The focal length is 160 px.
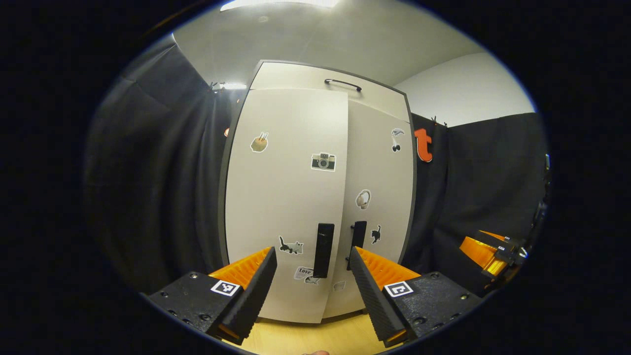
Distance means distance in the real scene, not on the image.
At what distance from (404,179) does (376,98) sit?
0.261 metres

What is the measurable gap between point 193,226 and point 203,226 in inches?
1.90

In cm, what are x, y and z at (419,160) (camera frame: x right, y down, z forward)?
(68.0, -13.5, 87.3)

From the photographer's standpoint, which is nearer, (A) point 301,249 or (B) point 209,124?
(A) point 301,249

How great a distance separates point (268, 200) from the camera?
0.806 ft

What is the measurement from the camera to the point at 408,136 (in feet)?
1.239

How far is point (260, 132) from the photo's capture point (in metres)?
0.252

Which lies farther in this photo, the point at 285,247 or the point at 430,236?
the point at 430,236

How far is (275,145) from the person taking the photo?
0.832 ft

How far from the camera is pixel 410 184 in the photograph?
37.1 cm

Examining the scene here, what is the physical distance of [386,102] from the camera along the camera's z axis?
1.208 ft

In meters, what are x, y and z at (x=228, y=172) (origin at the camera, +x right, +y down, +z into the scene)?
(-0.149, -0.013, 0.240)

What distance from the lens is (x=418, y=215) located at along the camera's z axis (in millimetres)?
877

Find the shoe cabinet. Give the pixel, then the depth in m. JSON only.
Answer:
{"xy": [320, 83], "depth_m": 0.318}

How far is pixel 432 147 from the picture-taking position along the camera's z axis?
91.1 cm

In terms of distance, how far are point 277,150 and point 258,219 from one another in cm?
13.4

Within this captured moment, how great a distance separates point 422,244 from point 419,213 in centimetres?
26.6

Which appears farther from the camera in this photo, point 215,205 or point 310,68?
point 215,205
